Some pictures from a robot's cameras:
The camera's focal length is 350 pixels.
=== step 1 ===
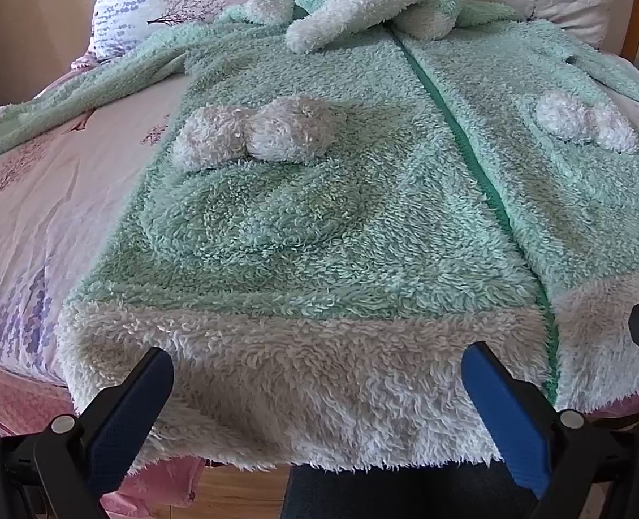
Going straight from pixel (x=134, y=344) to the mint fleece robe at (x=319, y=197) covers 110 mm.
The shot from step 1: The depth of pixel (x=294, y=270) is 154 mm.
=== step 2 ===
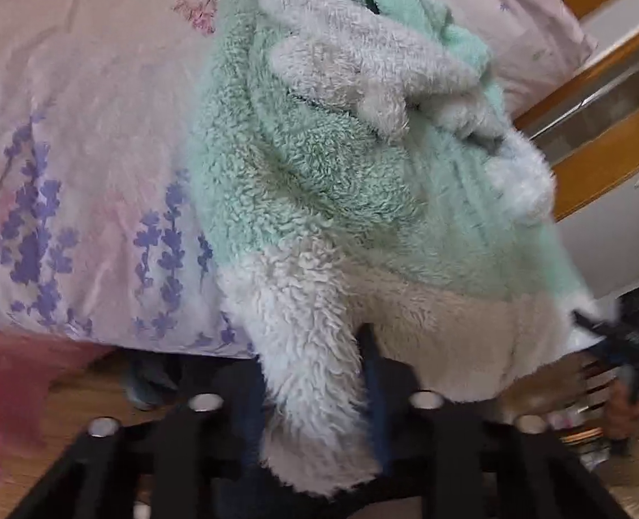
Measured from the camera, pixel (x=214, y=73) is 152 mm away.
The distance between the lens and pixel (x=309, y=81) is 163 mm.
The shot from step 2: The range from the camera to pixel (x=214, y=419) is 73 mm.
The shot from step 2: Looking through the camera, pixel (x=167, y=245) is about 118 mm away.
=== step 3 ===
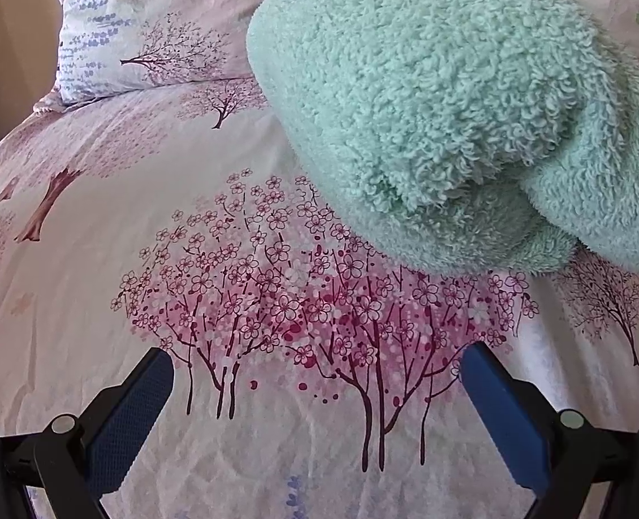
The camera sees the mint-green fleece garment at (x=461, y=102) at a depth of 82 mm.
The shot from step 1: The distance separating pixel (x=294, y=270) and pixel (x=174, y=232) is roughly 65 mm.
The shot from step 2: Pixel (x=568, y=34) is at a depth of 436 mm.
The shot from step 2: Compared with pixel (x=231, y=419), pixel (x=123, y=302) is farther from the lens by 27 mm.
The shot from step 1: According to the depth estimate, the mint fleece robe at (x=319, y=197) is 172 mm from the camera.
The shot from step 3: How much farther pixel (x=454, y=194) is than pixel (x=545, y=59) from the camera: 39 mm.
